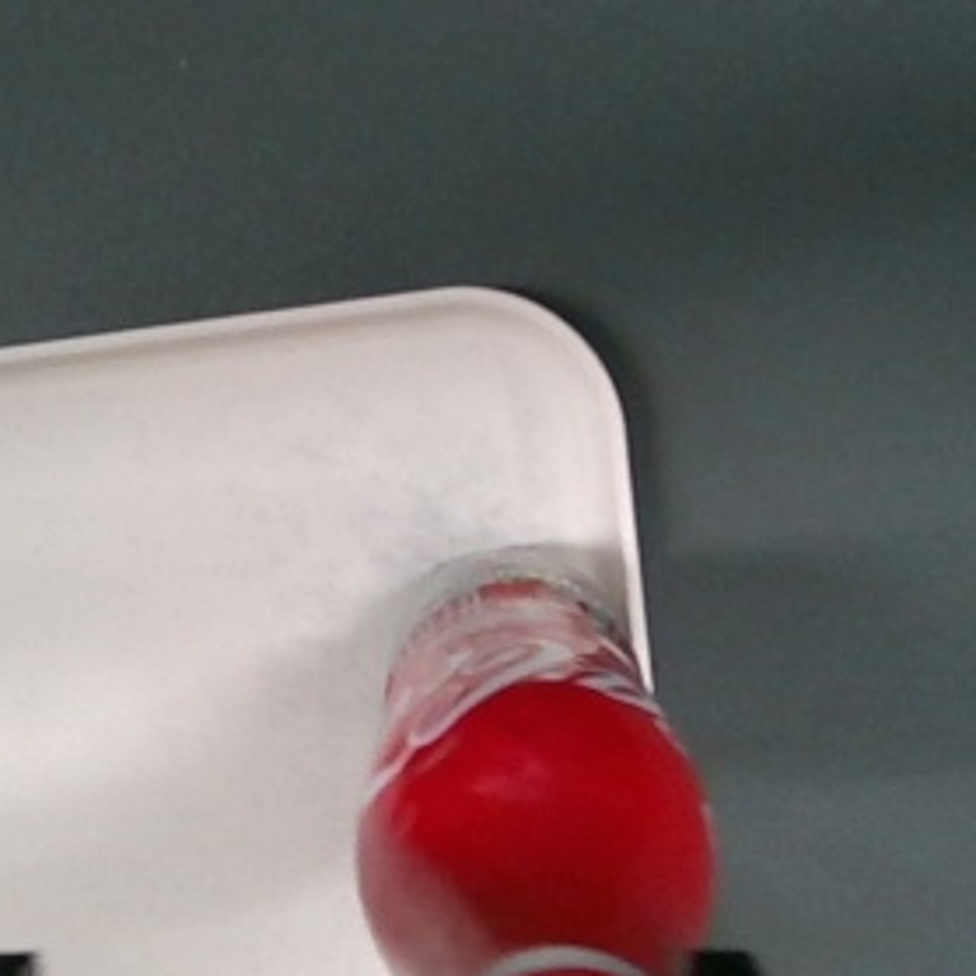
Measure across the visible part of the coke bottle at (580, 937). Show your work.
True span ≈ 4.1 cm
Endpoints: (376, 937), (701, 937)
Span in pixels = 701 - 376 = 325 px
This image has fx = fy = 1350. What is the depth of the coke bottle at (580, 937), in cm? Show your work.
Distance from the camera = focal length · true span / span in pixels = 1350 · 4.1 / 325 = 17.0 cm
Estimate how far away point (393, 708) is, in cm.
23.7
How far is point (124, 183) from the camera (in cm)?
28.8
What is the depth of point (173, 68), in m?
0.283
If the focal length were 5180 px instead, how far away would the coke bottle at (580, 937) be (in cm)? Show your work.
Distance from the camera = focal length · true span / span in pixels = 5180 · 4.1 / 325 = 65.3 cm
